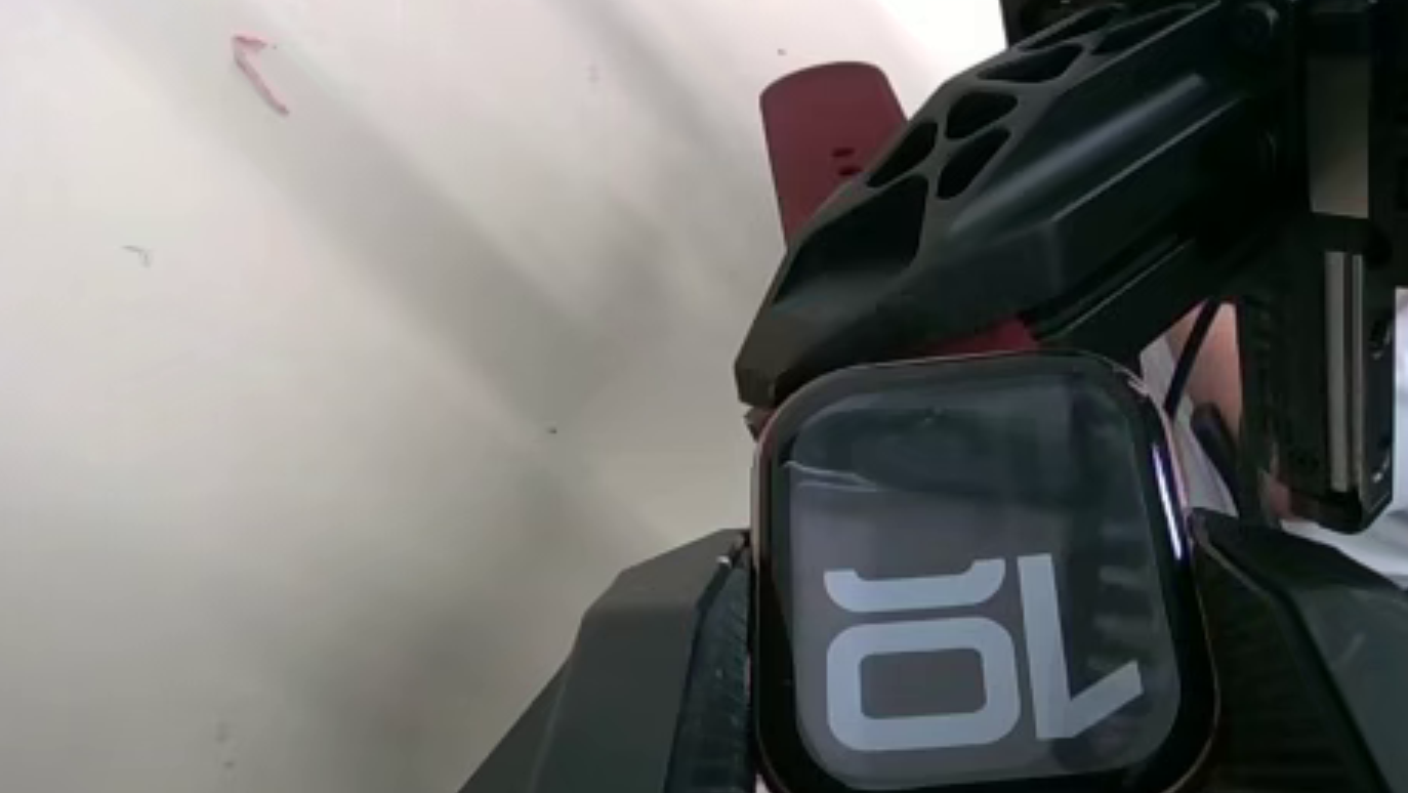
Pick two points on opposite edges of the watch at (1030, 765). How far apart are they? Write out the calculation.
Actual span ≈ 3.1 cm
Edge pixels: (763, 765), (1203, 765)
Apparent span = 1203 - 763 = 440 px
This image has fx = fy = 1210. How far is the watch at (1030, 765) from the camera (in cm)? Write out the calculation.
Depth = focal length · actual span / apparent span = 1210 · 3.1 / 440 = 8.5 cm
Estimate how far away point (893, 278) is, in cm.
11.2
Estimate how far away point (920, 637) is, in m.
0.089
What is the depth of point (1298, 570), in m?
0.084
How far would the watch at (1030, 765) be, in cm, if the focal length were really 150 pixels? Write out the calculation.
Depth = focal length · actual span / apparent span = 150 · 3.1 / 440 = 1.1 cm
